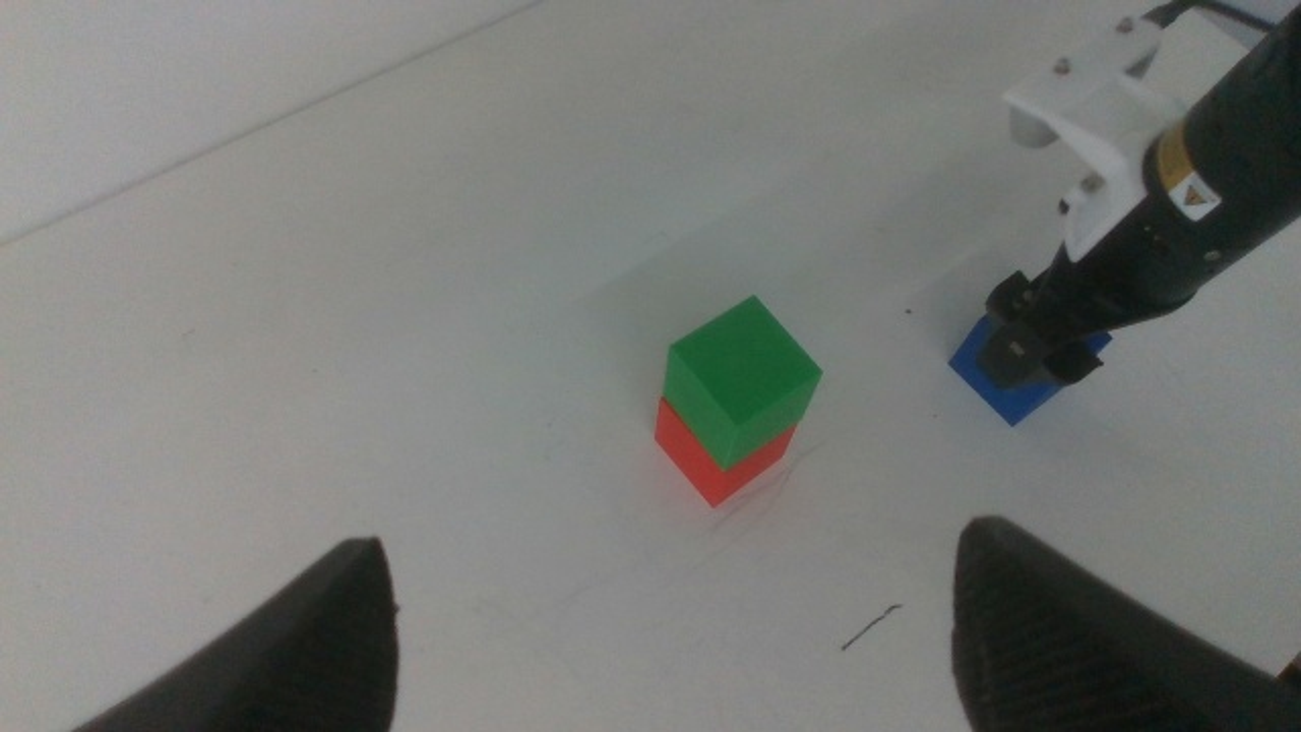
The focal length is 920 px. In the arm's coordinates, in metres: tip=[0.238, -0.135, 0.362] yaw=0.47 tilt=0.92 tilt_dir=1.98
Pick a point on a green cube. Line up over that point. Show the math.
Green cube: at (742, 377)
Going straight down, the gripper lands: below the image
Gap right in the image: about 0.051 m
Gap up in the image: about 0.164 m
Image right, in the arm's axes = (cos(yaw), sin(yaw)) = (cos(0.47), sin(0.47)) = (0.892, 0.453)
Image up, in the arm's axes = (-sin(yaw), cos(yaw)) = (-0.453, 0.892)
Move = gap right * image right + gap up * image up = 0.051 * (0.892, 0.453) + 0.164 * (-0.453, 0.892) = (-0.029, 0.169) m
Target = tip + move = (0.238, -0.135) + (-0.029, 0.169) = (0.209, 0.034) m
Distance to move = sqrt((-0.029)^2 + 0.169^2) = 0.171 m
Lined up before the move (within 0.02 m)? 0.171 >= 0.02, so no
